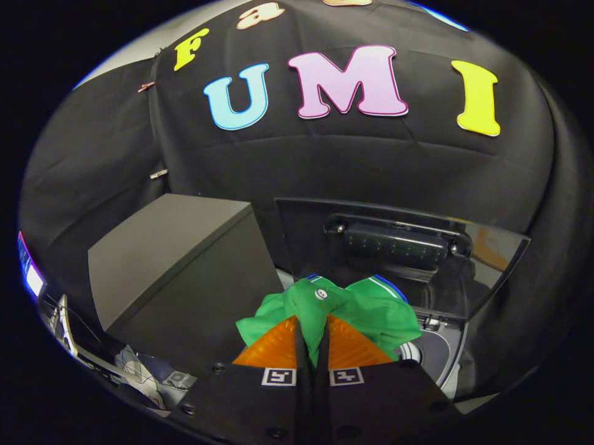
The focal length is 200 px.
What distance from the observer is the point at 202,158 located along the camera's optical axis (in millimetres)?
862

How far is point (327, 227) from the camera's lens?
29.4cm

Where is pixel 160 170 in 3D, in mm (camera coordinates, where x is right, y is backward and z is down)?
(-784, -929, -348)

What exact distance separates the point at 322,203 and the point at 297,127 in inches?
19.11

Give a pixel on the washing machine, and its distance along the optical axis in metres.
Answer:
(440, 352), 0.217 metres

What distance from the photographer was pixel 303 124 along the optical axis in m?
0.603

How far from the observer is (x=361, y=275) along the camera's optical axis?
314mm

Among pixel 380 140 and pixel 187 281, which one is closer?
pixel 187 281

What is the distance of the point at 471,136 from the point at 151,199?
1476 millimetres

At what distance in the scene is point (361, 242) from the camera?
255mm

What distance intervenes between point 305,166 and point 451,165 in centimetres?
50.1

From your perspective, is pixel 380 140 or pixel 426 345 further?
pixel 380 140

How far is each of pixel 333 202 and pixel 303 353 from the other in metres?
0.215

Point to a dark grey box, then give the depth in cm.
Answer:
[174,259], 23.8 cm

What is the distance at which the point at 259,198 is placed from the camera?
88.7 centimetres

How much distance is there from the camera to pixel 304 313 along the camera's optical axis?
126 mm

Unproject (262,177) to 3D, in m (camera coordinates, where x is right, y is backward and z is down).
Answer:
(-0.143, -0.807, -0.214)

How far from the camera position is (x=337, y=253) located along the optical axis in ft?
1.033

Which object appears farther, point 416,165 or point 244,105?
point 244,105
